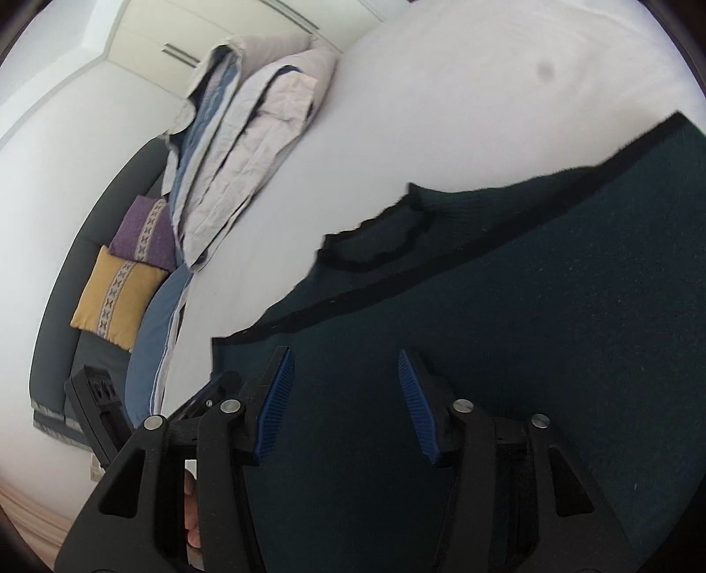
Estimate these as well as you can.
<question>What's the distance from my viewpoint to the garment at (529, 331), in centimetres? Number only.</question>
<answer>9.6</answer>
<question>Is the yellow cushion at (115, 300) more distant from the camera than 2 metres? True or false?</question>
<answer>False.</answer>
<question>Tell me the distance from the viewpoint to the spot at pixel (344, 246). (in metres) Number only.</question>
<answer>0.219</answer>
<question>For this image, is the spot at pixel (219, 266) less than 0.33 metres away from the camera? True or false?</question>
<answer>False.</answer>
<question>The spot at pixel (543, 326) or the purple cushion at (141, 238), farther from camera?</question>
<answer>purple cushion at (141, 238)</answer>
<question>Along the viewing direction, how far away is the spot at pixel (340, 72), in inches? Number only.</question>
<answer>23.5</answer>
